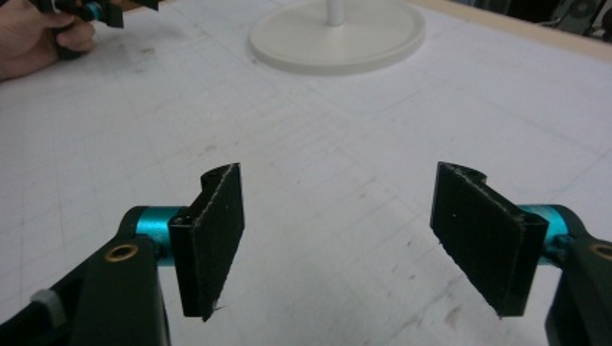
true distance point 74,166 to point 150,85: 12.2 cm
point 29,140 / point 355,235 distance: 30.4 cm
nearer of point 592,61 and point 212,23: Point 592,61
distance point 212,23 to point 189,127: 24.8 cm
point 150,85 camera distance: 33.3 cm
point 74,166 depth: 25.0 cm
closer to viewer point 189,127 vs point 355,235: Point 355,235
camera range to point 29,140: 28.2 cm
